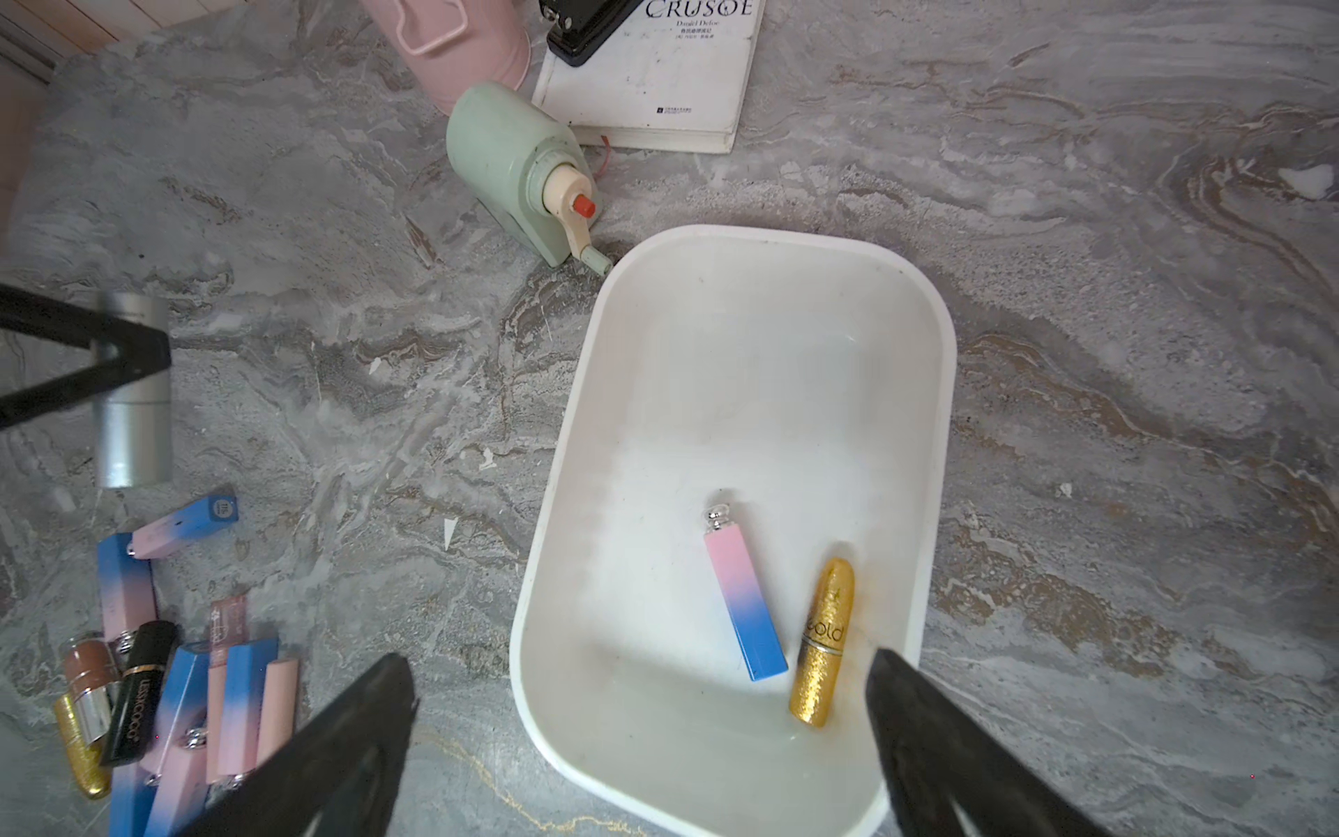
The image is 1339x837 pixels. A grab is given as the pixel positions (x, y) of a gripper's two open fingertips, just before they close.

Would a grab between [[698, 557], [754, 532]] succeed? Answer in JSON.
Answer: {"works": true}

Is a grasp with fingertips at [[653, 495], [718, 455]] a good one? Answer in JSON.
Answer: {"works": false, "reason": "misses"}

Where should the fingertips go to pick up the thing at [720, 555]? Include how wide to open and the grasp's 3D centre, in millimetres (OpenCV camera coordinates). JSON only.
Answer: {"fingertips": [[704, 596], [775, 571]], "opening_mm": 41, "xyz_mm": [52, 87, 257]}

